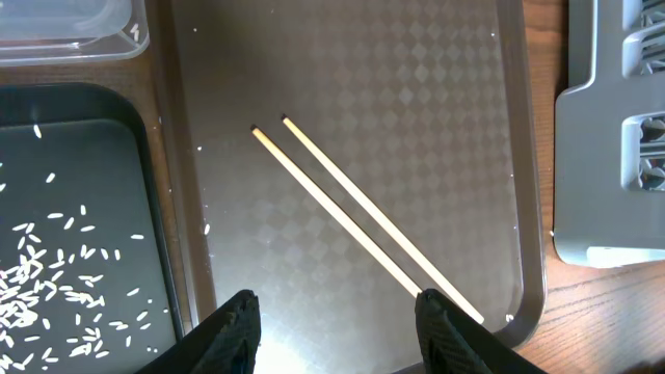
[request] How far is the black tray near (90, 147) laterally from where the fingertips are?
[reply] left 14 cm
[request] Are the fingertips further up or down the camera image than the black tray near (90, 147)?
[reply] down
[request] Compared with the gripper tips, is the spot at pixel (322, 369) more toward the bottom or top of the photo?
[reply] bottom
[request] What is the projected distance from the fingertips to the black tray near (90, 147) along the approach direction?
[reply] around 11 cm
